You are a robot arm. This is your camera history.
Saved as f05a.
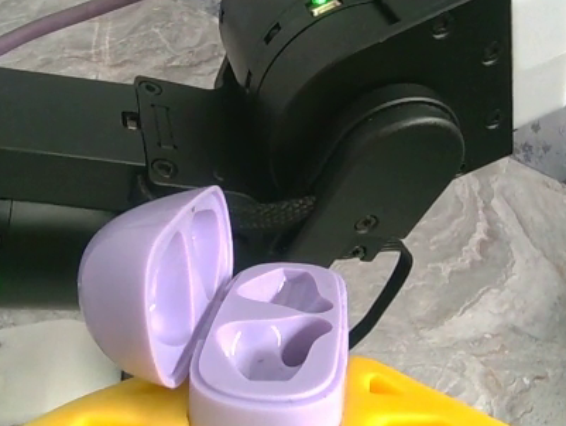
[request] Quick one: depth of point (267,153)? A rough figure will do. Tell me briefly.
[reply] Roughly 0.14 m.
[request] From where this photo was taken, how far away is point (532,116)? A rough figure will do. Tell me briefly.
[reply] Its depth is about 0.15 m.
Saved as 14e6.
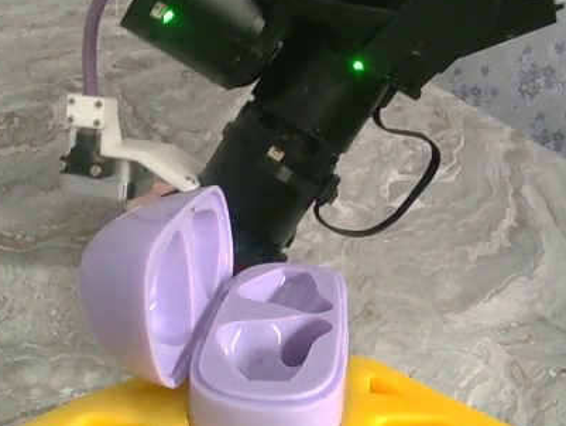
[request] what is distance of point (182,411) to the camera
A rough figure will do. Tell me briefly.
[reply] Maybe 0.07 m.
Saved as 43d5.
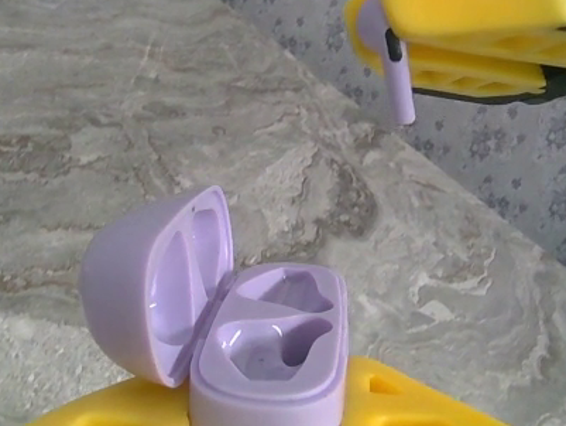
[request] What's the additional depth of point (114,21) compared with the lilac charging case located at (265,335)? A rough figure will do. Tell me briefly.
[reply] 0.45 m farther.
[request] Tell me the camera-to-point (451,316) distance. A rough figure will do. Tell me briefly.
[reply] That's 0.45 m.
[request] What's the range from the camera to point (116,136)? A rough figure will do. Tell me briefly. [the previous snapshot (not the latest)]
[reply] That's 0.27 m.
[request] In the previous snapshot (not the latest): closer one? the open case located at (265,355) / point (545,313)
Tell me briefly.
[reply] Pretty sure it's the open case located at (265,355).
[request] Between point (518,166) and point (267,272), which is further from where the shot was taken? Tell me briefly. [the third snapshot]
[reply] Point (518,166) sits farther back.
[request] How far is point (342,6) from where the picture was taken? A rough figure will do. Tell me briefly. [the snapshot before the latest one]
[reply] It's about 0.22 m away.
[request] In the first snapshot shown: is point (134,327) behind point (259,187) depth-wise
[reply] Nope.
